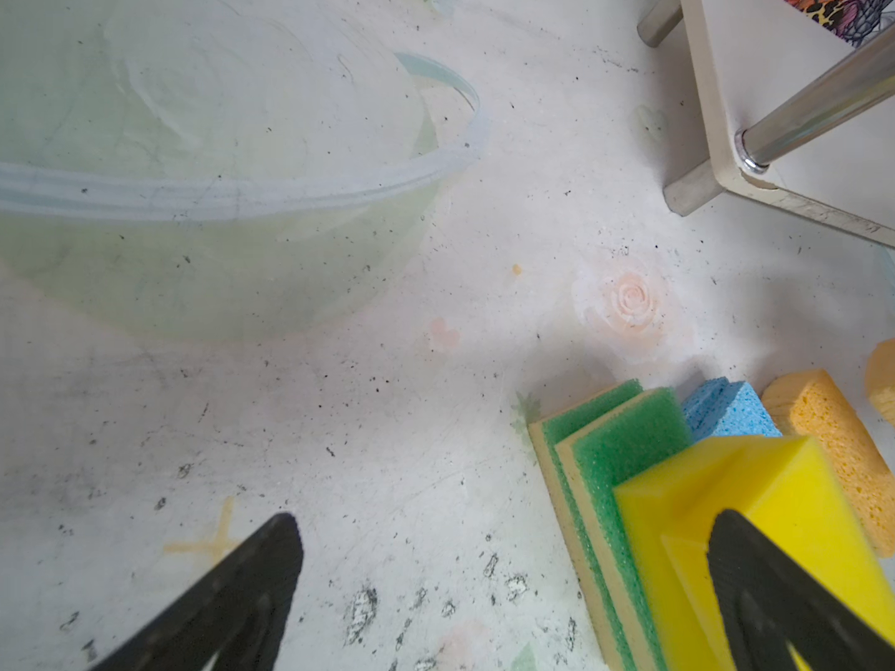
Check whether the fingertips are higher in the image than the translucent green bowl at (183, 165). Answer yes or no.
No.
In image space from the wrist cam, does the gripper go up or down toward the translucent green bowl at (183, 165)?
Up, as the camera sees it.
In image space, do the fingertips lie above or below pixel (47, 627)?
The fingertips appear above pixel (47, 627) in the picture.
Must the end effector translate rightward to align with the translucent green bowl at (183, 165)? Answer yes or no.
no
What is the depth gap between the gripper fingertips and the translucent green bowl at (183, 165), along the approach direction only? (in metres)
I'd say 0.134 m.
